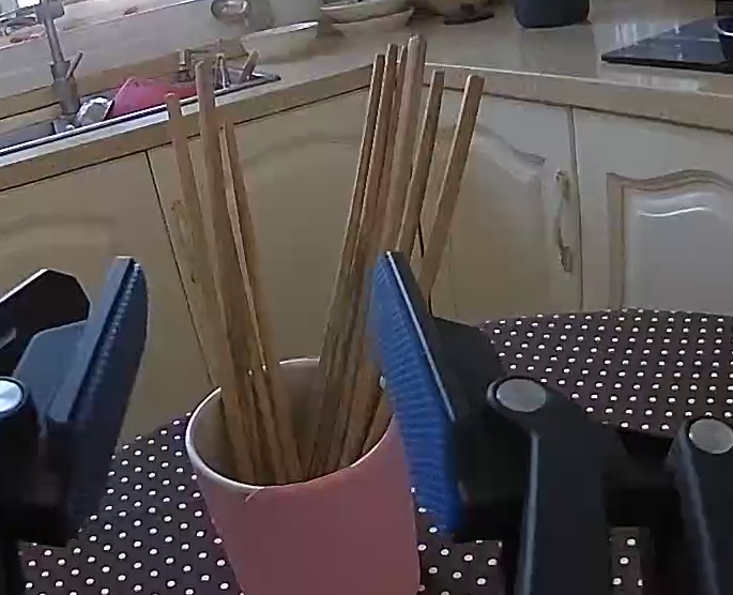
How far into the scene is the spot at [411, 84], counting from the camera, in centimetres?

24.5cm

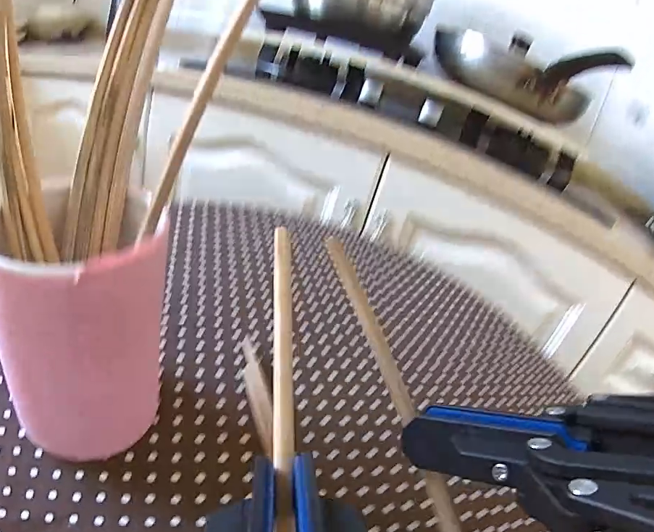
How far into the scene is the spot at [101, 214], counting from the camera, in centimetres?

18.4cm

